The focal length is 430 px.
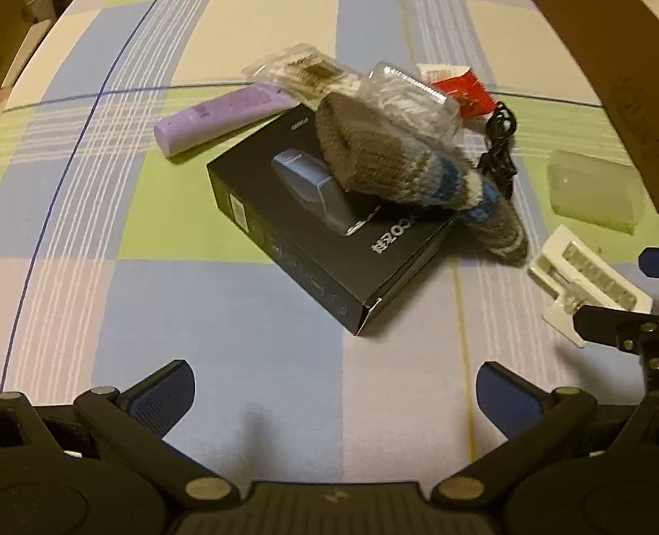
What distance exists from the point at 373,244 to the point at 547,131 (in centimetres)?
22.2

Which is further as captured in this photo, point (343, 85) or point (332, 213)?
point (343, 85)

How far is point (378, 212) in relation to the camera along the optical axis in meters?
0.227

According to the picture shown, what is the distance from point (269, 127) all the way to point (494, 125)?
6.48 inches

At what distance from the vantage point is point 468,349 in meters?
0.239

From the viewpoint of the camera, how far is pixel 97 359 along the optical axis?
23.1cm

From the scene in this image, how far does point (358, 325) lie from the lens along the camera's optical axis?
22.7 centimetres

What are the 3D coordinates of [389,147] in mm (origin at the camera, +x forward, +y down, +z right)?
(195, -56, 28)

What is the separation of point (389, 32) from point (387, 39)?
0.013 m

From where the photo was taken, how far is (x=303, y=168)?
241mm

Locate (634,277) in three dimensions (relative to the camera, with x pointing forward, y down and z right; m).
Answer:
(0.261, 0.008, 0.224)

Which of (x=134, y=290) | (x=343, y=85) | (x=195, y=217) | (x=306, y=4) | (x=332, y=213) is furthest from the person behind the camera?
(x=306, y=4)

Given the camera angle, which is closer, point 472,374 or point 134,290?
point 472,374

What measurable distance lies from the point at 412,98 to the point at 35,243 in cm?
27.9

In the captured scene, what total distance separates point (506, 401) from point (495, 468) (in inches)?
2.22

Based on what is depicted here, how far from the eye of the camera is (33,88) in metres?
0.349

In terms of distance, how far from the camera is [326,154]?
220 mm

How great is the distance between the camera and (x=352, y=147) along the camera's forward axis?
7.74 inches

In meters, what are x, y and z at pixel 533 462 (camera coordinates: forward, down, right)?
(0.065, 0.035, 0.036)

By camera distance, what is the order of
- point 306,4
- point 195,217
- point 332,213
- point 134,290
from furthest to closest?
point 306,4
point 195,217
point 134,290
point 332,213

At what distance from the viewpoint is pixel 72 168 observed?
30.0cm

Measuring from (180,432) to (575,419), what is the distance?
20.0cm

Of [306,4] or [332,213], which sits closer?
[332,213]
